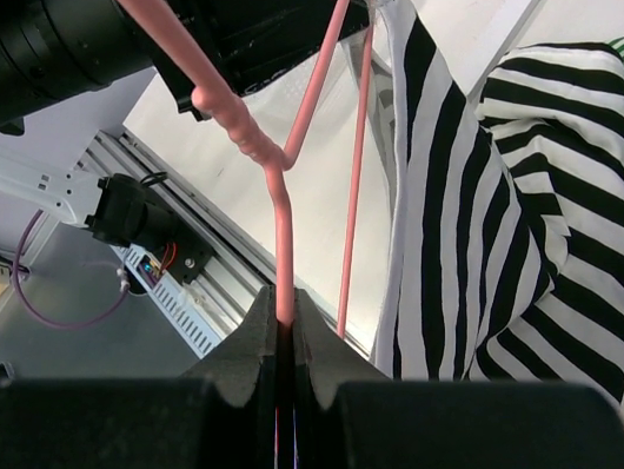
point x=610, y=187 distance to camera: 0.400 m.
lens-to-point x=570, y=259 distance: 0.406 m.
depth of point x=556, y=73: 0.444 m.
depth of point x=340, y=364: 0.083 m.
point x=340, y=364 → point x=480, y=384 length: 0.051 m.
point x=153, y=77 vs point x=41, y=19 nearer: Point x=41, y=19.
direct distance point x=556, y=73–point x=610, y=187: 0.124 m.
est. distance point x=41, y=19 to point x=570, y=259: 0.417 m.
